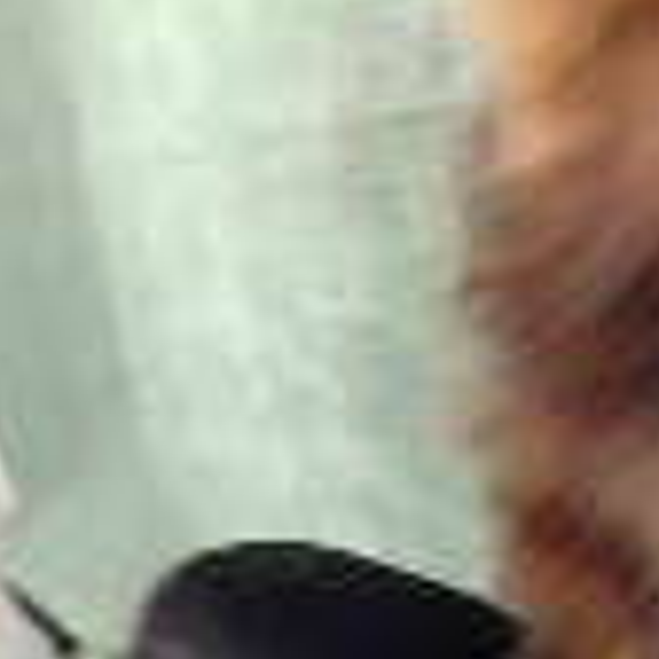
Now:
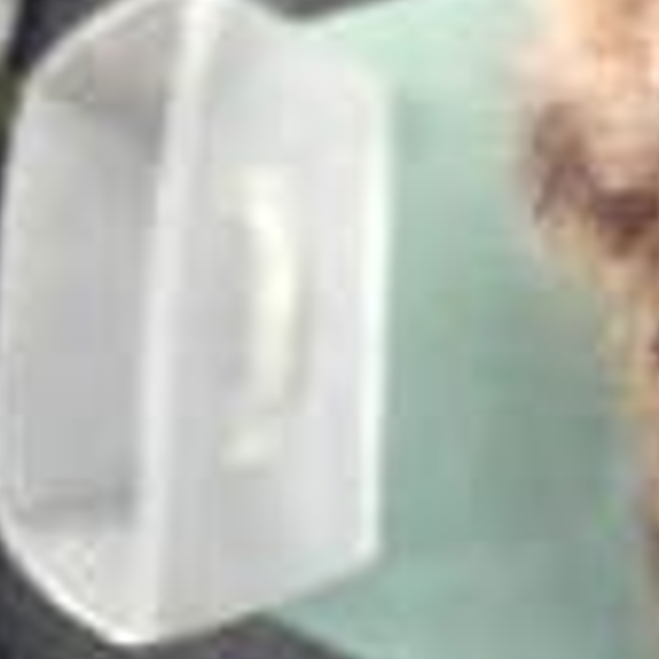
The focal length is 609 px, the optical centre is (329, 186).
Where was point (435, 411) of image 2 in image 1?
[15, 349]
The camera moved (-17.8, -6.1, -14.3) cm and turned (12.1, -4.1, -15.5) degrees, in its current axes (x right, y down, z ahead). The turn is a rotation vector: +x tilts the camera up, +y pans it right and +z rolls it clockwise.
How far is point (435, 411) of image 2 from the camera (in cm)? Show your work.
Match in image 1: (15, 349)
Lens distortion: too large to triangulate
Depth by eye ≈ 33.8 cm
